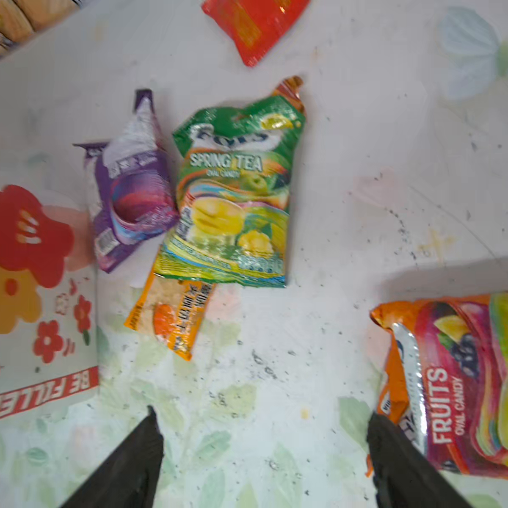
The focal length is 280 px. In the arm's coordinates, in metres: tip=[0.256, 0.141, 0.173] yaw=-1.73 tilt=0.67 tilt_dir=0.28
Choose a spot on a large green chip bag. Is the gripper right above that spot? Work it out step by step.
Large green chip bag: pixel (225, 244)
Spot straight below the gripper: (321, 354)
Offset right in the image ≈ -0.079 m
Offset up in the image ≈ 0.091 m
Image right, in the arm's axes = (cos(yaw), sin(yaw)) = (cos(-1.73), sin(-1.73)) = (-0.159, -0.987)
Image up, in the arm's axes = (-sin(yaw), cos(yaw)) = (0.987, -0.159)
Move = offset right · image right + offset up · image up = -0.079 · (-0.159, -0.987) + 0.091 · (0.987, -0.159) = (0.102, 0.064) m
Goal = tip + move = (0.256, 0.141) + (0.102, 0.064) = (0.358, 0.205) m
Distance to move = √(0.102² + 0.064²) = 0.120 m
Lined up (within 0.02 m)? 0.120 ≥ 0.02, so no
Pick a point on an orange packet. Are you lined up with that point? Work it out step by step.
Orange packet: pixel (166, 314)
Spot straight below the gripper: (321, 354)
Offset right in the image ≈ -0.148 m
Offset up in the image ≈ 0.032 m
Image right, in the arm's axes = (cos(yaw), sin(yaw)) = (cos(-1.73), sin(-1.73)) = (-0.159, -0.987)
Image up, in the arm's axes = (-sin(yaw), cos(yaw)) = (0.987, -0.159)
Move = offset right · image right + offset up · image up = -0.148 · (-0.159, -0.987) + 0.032 · (0.987, -0.159) = (0.055, 0.141) m
Goal = tip + move = (0.256, 0.141) + (0.055, 0.141) = (0.311, 0.282) m
Distance to move = √(0.055² + 0.141²) = 0.151 m
Lined up (within 0.02 m)? 0.151 ≥ 0.02, so no
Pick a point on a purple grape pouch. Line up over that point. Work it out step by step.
Purple grape pouch: pixel (132, 205)
Spot straight below the gripper: (321, 354)
Offset right in the image ≈ -0.172 m
Offset up in the image ≈ 0.131 m
Image right, in the arm's axes = (cos(yaw), sin(yaw)) = (cos(-1.73), sin(-1.73)) = (-0.159, -0.987)
Image up, in the arm's axes = (-sin(yaw), cos(yaw)) = (0.987, -0.159)
Move = offset right · image right + offset up · image up = -0.172 · (-0.159, -0.987) + 0.131 · (0.987, -0.159) = (0.157, 0.149) m
Goal = tip + move = (0.256, 0.141) + (0.157, 0.149) = (0.413, 0.290) m
Distance to move = √(0.157² + 0.149²) = 0.216 m
Lined up before moving (within 0.02 m)? 0.216 ≥ 0.02, so no
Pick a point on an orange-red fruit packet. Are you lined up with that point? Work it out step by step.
Orange-red fruit packet: pixel (256, 22)
Spot straight below the gripper: (321, 354)
Offset right in the image ≈ -0.055 m
Offset up in the image ≈ 0.311 m
Image right, in the arm's axes = (cos(yaw), sin(yaw)) = (cos(-1.73), sin(-1.73)) = (-0.159, -0.987)
Image up, in the arm's axes = (-sin(yaw), cos(yaw)) = (0.987, -0.159)
Move = offset right · image right + offset up · image up = -0.055 · (-0.159, -0.987) + 0.311 · (0.987, -0.159) = (0.316, 0.005) m
Goal = tip + move = (0.256, 0.141) + (0.316, 0.005) = (0.572, 0.146) m
Distance to move = √(0.316² + 0.005²) = 0.316 m
Lined up (within 0.02 m)? 0.316 ≥ 0.02, so no
